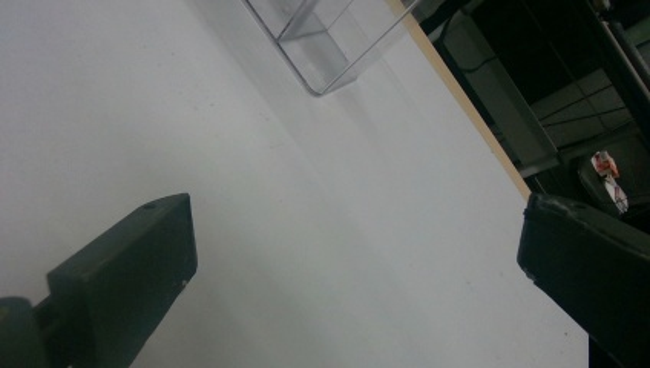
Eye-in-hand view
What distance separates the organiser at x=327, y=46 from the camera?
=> Maybe 8 in.
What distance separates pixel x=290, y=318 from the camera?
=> Maybe 6 in.
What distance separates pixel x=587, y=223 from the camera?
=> Maybe 3 in.
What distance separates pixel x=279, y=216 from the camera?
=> Maybe 6 in.
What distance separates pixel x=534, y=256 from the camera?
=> Maybe 3 in.
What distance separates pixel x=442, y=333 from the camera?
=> Maybe 8 in.
